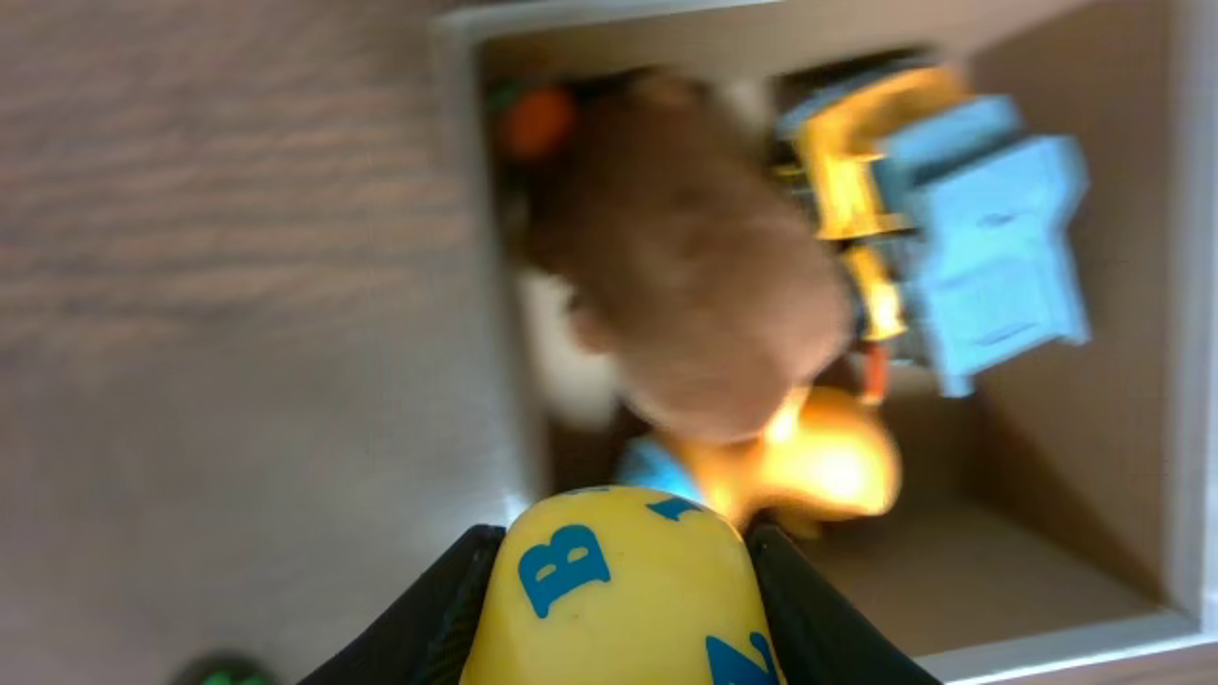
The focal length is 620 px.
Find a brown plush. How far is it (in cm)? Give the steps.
Position in the image: (687, 254)
Edge pixels: (571, 132), (785, 392)
Span in pixels = sqrt((785 - 571)**2 + (392 - 132)**2) = 337 px
Real span ~ 9.7 cm
Depth = focal length * real span / span in pixels = 620 * 9.7 / 337 = 17.8 cm
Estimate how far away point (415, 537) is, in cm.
25.7
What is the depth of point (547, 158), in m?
0.18
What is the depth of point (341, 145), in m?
0.23
